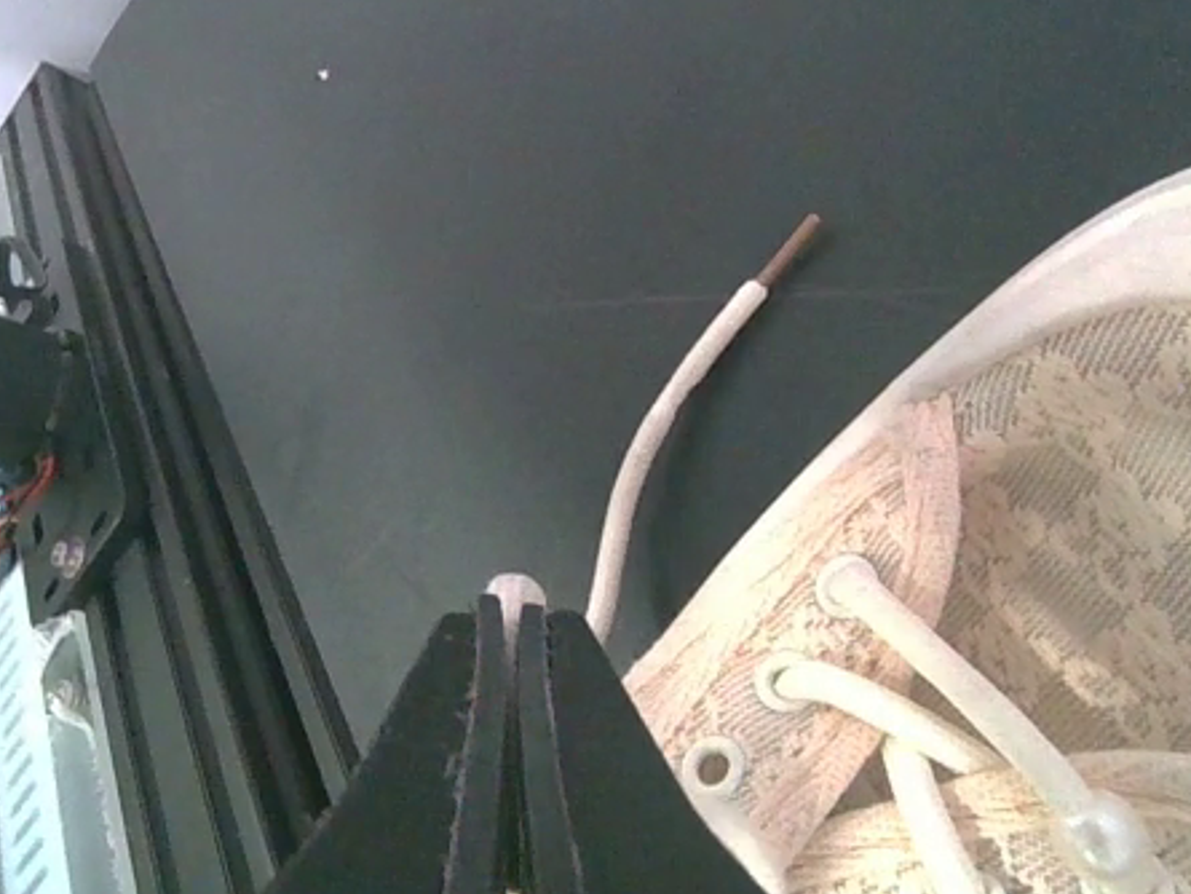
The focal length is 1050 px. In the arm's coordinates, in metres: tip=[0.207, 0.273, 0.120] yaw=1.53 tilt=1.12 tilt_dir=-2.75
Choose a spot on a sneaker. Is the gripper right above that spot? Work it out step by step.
Sneaker: pixel (1007, 705)
Where the gripper would land: (826, 727)
Offset right in the image ≈ 0.022 m
Offset up in the image ≈ 0.001 m
Image right, in the arm's axes = (cos(yaw), sin(yaw)) = (cos(1.53), sin(1.53)) = (0.041, 0.999)
Image up, in the arm's axes = (-sin(yaw), cos(yaw)) = (-0.999, 0.041)
Move = offset right · image right + offset up · image up = 0.022 · (0.041, 0.999) + 0.001 · (-0.999, 0.041) = (0.000, 0.022) m
New position = tip + move = (0.207, 0.273) + (0.000, 0.022) = (0.207, 0.295) m
Length of the move = √(0.000² + 0.022²) = 0.022 m
Lined up (within 0.02 m)? 0.022 ≥ 0.02, so no
